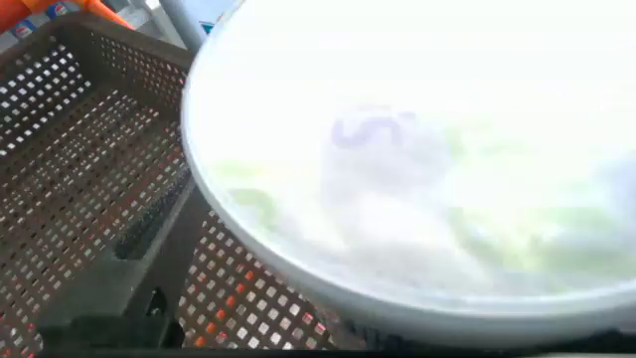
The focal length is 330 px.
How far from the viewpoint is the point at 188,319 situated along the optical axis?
9.29 inches

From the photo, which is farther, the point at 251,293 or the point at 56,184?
the point at 56,184

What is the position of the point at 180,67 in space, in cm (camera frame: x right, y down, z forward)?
(-11.8, -10.0, 27.6)

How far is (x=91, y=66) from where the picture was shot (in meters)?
0.38

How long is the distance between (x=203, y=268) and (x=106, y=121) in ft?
0.75

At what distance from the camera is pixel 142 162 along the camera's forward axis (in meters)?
0.33

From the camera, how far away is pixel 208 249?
26.5cm

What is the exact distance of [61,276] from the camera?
0.27 m

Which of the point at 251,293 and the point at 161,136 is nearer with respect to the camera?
the point at 251,293

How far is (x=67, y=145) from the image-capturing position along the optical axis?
1.166ft

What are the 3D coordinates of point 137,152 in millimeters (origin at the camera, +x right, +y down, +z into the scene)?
(-187, -32, 334)

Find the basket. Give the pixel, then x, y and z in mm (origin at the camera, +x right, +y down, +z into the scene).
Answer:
[69,149], at (-273, -37, 352)

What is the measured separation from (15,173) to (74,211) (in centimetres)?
10.7

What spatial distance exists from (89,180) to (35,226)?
0.206 ft

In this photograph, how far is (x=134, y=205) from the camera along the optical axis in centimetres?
30.1

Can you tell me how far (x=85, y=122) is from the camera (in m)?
0.37

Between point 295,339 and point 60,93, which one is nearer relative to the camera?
point 295,339

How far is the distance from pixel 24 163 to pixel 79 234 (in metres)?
0.14
